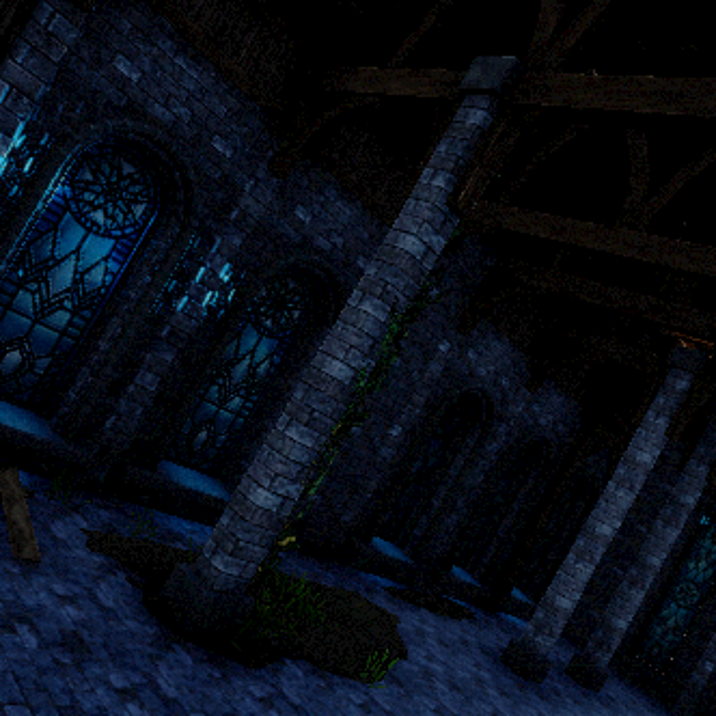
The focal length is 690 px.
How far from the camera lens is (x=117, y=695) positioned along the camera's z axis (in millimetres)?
5529

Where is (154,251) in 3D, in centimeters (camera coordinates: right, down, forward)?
(-269, -137, 1015)

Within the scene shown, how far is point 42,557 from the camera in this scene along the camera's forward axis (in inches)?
292

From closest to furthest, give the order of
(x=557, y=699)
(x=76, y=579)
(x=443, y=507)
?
(x=76, y=579) < (x=557, y=699) < (x=443, y=507)

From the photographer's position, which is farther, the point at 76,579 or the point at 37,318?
the point at 37,318

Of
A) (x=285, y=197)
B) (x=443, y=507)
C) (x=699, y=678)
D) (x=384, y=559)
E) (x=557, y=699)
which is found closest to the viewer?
(x=285, y=197)

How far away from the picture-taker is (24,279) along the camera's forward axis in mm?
9661

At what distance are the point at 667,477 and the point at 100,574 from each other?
17.4 metres

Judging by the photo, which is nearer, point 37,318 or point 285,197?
point 37,318

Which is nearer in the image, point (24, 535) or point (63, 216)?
point (24, 535)

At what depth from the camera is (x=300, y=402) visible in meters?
7.67

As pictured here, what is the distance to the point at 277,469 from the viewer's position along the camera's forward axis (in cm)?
747

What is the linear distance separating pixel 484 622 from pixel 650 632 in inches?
259

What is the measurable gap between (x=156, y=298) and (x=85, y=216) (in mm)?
1314

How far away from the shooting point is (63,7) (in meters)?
8.75

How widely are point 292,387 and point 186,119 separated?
169 inches

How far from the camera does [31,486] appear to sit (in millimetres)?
9260

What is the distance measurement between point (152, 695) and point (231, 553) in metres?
1.83

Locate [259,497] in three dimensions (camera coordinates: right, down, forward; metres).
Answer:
(-1.01, 1.52, 7.44)

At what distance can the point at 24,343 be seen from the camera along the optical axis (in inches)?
388

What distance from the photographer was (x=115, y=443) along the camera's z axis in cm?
1041

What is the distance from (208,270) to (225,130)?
191 centimetres

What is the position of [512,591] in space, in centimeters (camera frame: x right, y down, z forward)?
(431, 656, 1820)
